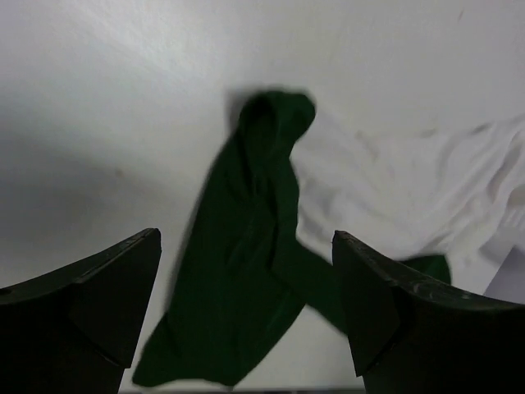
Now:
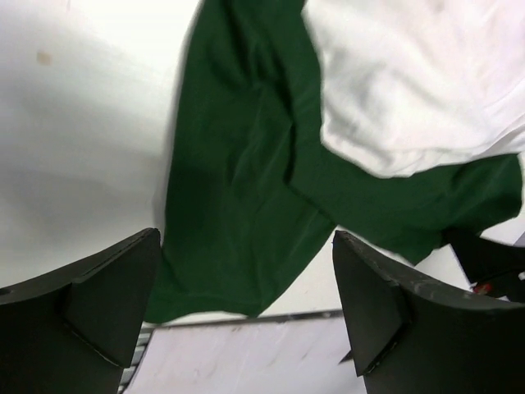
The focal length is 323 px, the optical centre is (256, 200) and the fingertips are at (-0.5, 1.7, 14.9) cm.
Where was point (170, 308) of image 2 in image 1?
[163, 372]
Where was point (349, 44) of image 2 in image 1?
[317, 177]
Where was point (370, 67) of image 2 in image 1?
[331, 191]
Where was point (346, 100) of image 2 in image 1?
[315, 210]
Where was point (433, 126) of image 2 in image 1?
[377, 231]
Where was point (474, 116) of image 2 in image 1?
[407, 226]
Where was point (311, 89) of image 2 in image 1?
[291, 202]
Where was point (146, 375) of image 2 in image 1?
out of view
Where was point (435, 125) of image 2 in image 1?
[379, 230]
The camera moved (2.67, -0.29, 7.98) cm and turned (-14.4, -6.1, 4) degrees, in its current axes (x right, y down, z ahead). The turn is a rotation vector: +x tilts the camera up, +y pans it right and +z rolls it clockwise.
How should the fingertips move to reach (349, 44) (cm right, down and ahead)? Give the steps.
In image 1: (317, 177)
Lens distortion: small
With the camera's turn undone = (317, 177) rotated by (14.4, 6.1, -4) degrees = (353, 84)
Shift in y = 84 - 44 = 40 px
Pixels from centre = 84 - 200 = -116 px
Depth = (focal length * move down - pixels from centre * move ahead) / shift = (323 * (-0.29) - (-116) * 7.98) / 40 = (-93.67 - (-925.68)) / 40 = 832.01 / 40 = 20.8 cm
Right of the camera = (x - centre x) * depth / focal length = (349 - 256) * 20.8 / 323 = 6.0 cm
Down from the camera = (y - centre y) * depth / focal length = (44 - 200) * 20.8 / 323 = -10.0 cm
Offset = (right, down, depth) - fingertips = (6.0, -10.0, 20.8) - (-0.5, 1.7, 14.9) = (6.5, -11.7, 5.9) cm
Between the fingers? no
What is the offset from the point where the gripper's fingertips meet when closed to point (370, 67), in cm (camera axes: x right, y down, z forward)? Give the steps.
In image 1: (331, 191)
Lens distortion: small
With the camera's turn undone = (331, 191) rotated by (14.4, 6.1, -4) degrees = (369, 99)
Shift in y = 99 - 67 = 32 px
Pixels from centre = 99 - 200 = -101 px
Depth = (focal length * move down - pixels from centre * move ahead) / shift = (323 * (-0.29) - (-101) * 7.98) / 32 = (-93.67 - (-805.98)) / 32 = 712.31 / 32 = 22.3 cm
Right of the camera = (x - centre x) * depth / focal length = (370 - 256) * 22.3 / 323 = 7.9 cm
Down from the camera = (y - centre y) * depth / focal length = (67 - 200) * 22.3 / 323 = -9.2 cm
Offset = (right, down, depth) - fingertips = (7.9, -9.2, 22.3) - (-0.5, 1.7, 14.9) = (8.4, -10.9, 7.4) cm
Between the fingers? no
